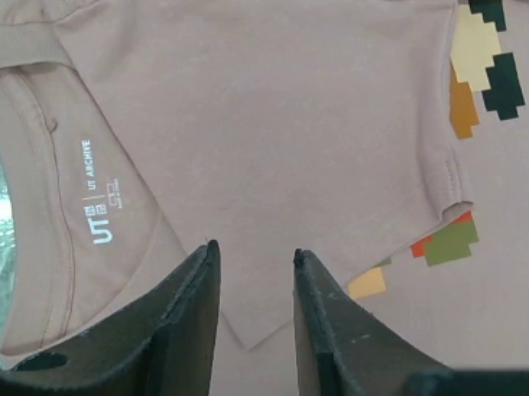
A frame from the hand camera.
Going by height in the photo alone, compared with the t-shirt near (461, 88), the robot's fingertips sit lower.
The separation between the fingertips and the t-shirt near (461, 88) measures 23.9 centimetres.
